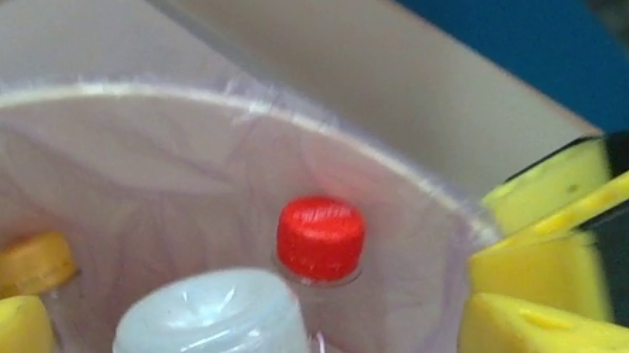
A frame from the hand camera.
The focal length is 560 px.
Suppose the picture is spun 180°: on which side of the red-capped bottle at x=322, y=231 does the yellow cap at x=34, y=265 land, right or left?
right
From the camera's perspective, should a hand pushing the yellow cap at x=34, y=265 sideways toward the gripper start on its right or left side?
left
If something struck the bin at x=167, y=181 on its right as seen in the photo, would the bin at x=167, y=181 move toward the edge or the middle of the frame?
the edge
